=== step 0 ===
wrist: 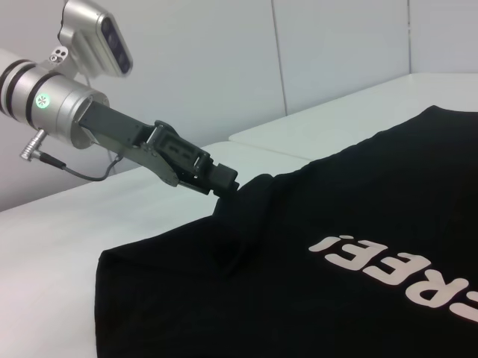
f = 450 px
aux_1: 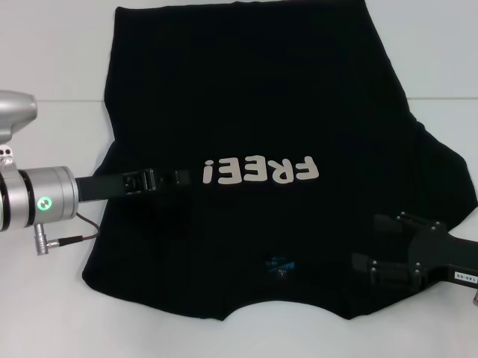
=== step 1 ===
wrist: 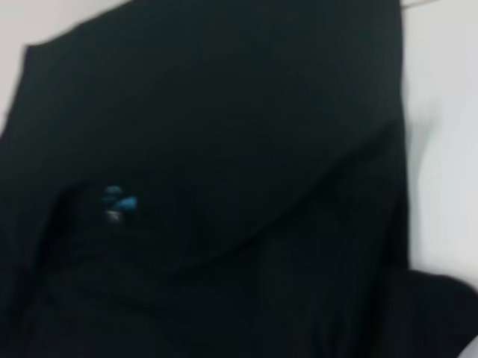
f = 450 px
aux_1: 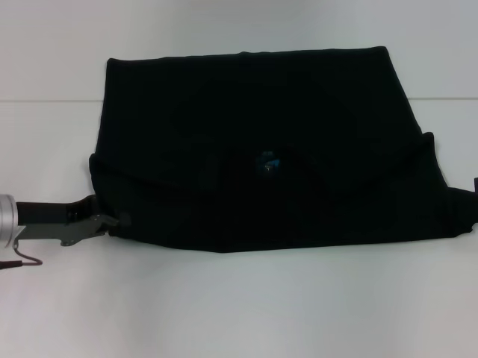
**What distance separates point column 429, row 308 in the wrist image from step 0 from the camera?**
33.2 cm

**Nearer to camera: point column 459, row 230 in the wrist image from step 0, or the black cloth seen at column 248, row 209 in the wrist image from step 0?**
point column 459, row 230 in the wrist image from step 0

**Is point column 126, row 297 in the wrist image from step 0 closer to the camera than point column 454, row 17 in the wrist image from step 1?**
no

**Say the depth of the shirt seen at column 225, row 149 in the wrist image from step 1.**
40.0 cm

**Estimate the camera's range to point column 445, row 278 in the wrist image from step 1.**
25.9 cm

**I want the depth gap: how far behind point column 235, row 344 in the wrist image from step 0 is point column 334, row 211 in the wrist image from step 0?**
17.9 cm

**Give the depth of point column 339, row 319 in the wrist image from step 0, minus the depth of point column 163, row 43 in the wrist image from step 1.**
-18.1 cm

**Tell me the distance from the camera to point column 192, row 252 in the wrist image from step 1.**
37.3 cm

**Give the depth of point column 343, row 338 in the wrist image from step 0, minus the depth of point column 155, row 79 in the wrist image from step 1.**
-18.2 cm

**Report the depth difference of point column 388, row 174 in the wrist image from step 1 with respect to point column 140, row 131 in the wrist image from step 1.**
-16.9 cm

